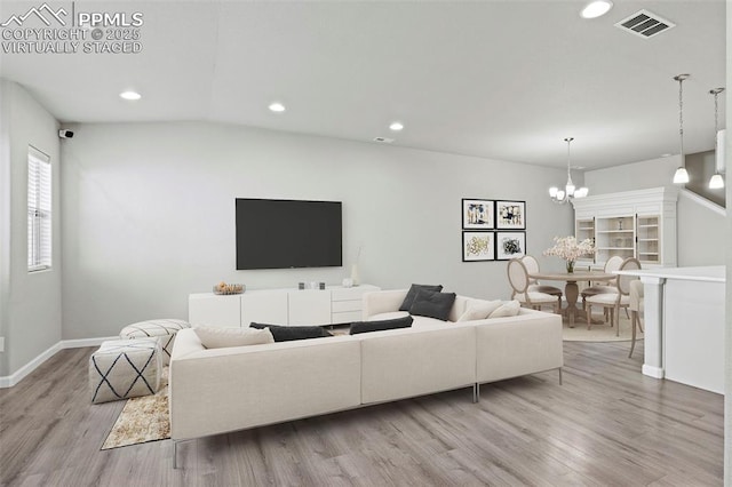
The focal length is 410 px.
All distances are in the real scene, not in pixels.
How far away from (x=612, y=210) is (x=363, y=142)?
497 cm

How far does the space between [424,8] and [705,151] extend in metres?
6.82

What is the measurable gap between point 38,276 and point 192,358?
303cm

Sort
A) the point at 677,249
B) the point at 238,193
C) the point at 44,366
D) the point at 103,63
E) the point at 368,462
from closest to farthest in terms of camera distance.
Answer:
the point at 368,462
the point at 103,63
the point at 44,366
the point at 238,193
the point at 677,249

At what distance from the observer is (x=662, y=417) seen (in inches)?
112

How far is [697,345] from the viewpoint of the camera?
3.46 metres

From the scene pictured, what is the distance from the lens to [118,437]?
262 centimetres

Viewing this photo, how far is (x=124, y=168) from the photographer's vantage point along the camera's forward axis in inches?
197

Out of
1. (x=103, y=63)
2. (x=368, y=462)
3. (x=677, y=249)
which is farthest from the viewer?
(x=677, y=249)

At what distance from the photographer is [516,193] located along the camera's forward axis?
25.6 feet

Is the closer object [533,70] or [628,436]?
[628,436]

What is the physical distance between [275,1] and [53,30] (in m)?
1.68

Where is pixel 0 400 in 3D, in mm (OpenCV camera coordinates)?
(-2930, 1261, 3262)

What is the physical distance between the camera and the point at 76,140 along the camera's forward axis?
4855 millimetres

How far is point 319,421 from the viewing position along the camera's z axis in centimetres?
288

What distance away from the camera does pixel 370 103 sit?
4.56 m

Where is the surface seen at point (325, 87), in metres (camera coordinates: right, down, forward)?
(-0.41, -1.57, 4.10)

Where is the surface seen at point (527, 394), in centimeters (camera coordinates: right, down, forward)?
(133, 124, 334)

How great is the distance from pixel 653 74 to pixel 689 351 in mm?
2488

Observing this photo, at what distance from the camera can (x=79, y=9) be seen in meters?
2.69

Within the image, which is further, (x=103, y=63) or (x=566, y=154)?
(x=566, y=154)

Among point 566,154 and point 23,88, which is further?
point 566,154

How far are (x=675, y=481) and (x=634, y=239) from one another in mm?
6279
